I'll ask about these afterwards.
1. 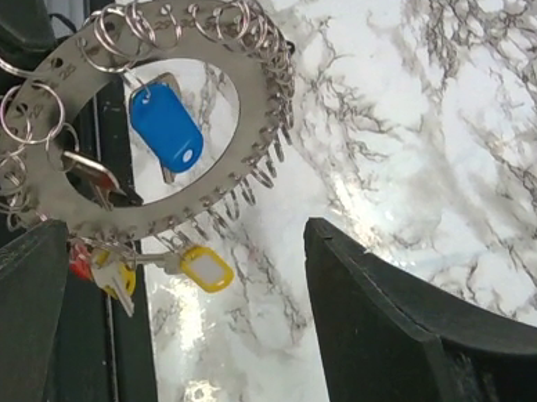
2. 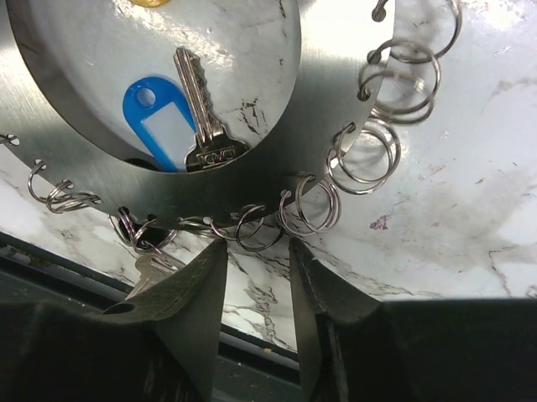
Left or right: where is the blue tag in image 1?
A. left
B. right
A
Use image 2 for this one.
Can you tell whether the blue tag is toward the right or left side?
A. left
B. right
A
